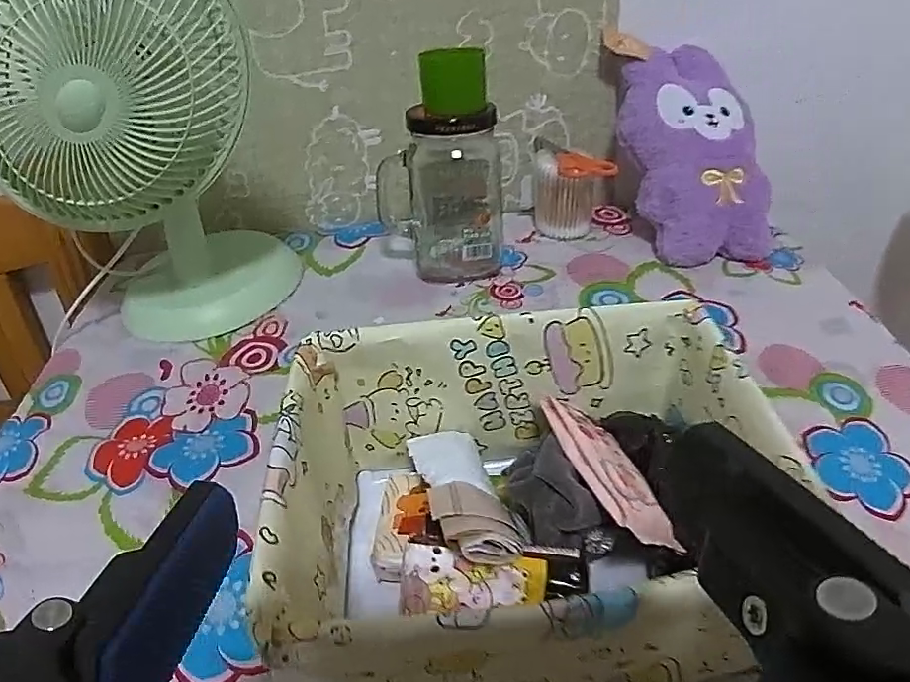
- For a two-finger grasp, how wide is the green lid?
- 5cm.
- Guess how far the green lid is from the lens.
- 43cm.
